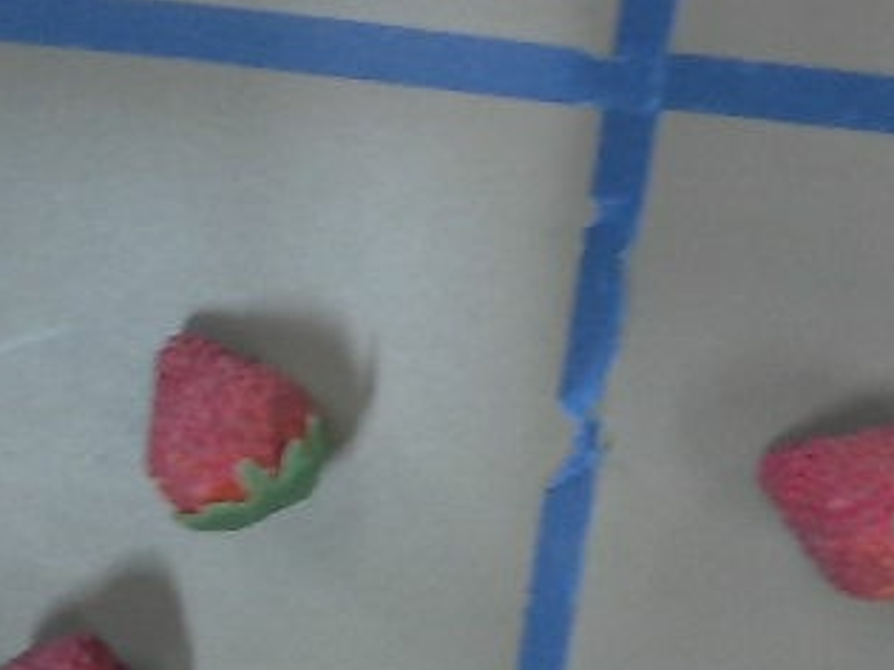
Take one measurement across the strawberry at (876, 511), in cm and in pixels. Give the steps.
True size ≈ 2.8 cm
Endpoints: (862, 432), (893, 597)
Size in the image = sqrt((893 - 862)^2 + (597 - 432)^2) = 168 px
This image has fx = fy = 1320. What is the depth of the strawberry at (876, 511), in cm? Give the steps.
Distance = focal length * true size / size in the image = 1320 * 2.8 / 168 = 22.0 cm
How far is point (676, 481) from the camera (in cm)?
25.0
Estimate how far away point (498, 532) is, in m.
0.255
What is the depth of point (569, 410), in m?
0.246
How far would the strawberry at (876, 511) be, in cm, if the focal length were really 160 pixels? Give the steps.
Distance = focal length * true size / size in the image = 160 * 2.8 / 168 = 2.7 cm
